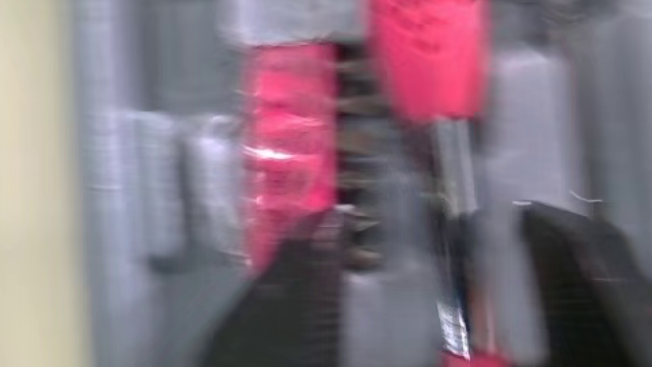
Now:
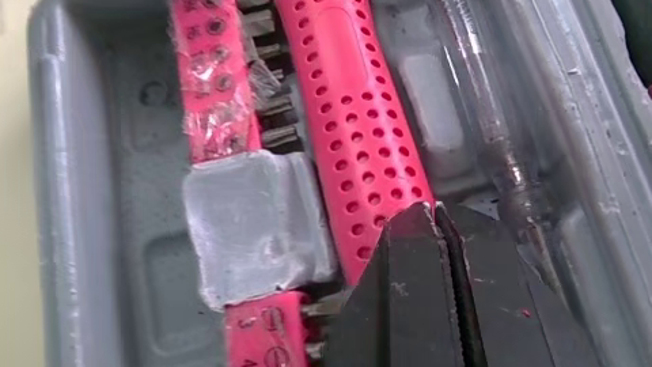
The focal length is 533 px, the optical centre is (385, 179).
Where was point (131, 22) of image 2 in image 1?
out of view
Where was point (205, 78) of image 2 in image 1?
out of view
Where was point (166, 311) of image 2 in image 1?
[189, 52]
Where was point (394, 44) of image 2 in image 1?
out of view
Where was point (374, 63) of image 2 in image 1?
out of view
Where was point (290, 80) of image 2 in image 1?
out of view
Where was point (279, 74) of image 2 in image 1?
out of view
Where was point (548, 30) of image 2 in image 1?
out of view
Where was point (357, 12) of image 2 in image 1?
out of view
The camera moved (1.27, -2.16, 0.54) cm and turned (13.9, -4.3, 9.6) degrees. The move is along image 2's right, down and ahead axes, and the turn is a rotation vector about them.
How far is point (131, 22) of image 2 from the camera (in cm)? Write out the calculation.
Match in image 1: out of view, so can't triangulate
Depth: about 13.7 cm
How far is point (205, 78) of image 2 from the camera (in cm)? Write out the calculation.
Match in image 1: out of view, so can't triangulate
Depth: about 12.2 cm
